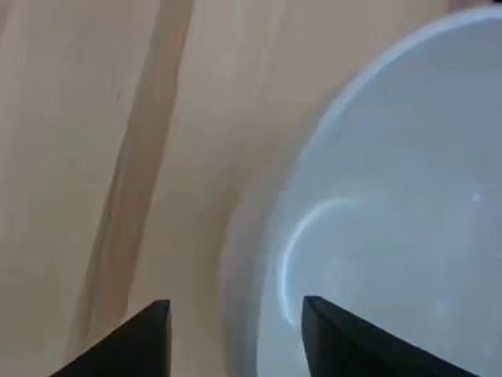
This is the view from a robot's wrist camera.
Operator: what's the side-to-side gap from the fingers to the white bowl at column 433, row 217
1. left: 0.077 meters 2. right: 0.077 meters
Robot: 2
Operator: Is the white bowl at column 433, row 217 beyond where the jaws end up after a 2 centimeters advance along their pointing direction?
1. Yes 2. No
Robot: 1
